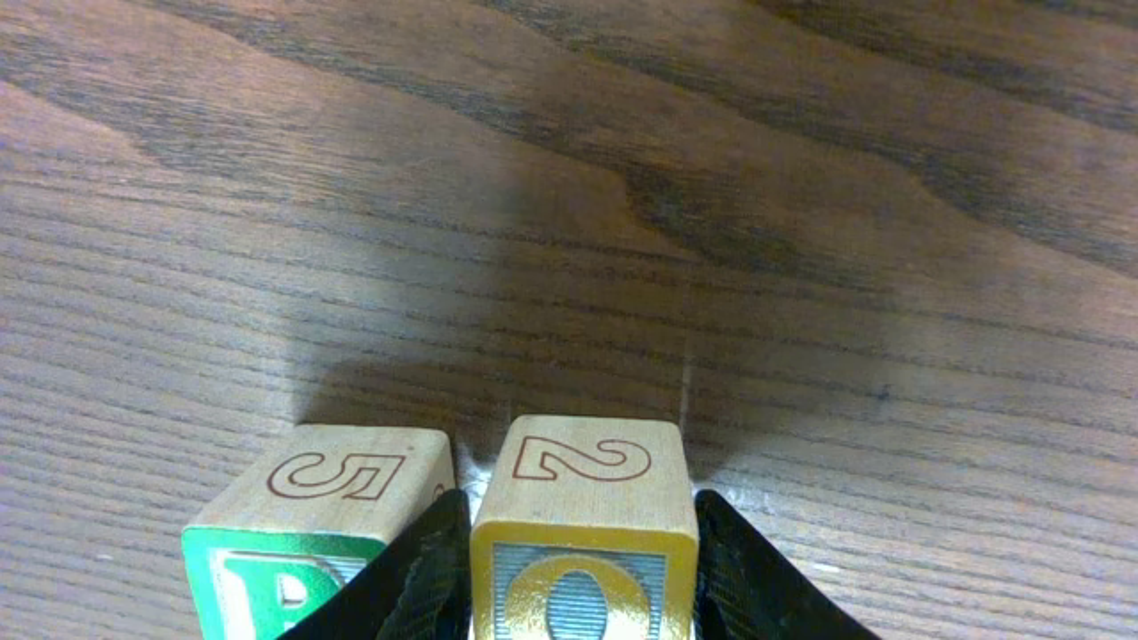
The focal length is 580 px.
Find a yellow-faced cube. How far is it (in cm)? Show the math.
Pixel: (587, 534)
Endpoints: (475, 528), (696, 528)
Apparent span = 696 − 475 = 221 px
Physical span ≈ 2.9 cm
Distance from the camera = focal length × physical span ÷ apparent span = 580 × 2.9 ÷ 221 = 7.6 cm
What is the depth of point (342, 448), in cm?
9.8
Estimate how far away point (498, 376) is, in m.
0.10
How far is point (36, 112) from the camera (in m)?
0.09
